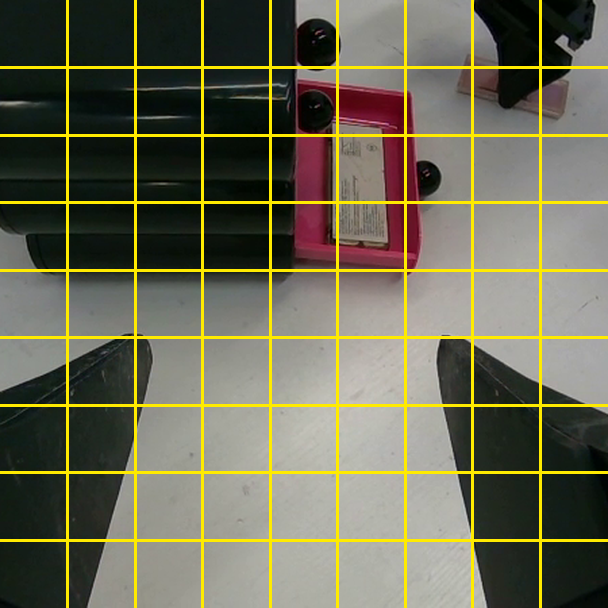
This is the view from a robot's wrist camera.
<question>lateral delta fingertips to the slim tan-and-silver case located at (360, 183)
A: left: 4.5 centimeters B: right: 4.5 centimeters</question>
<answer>B</answer>
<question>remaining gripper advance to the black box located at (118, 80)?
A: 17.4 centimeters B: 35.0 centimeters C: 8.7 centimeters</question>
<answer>A</answer>
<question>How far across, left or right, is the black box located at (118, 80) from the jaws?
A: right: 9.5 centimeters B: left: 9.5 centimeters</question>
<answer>B</answer>
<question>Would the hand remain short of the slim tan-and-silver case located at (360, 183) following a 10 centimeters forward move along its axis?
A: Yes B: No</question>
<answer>A</answer>
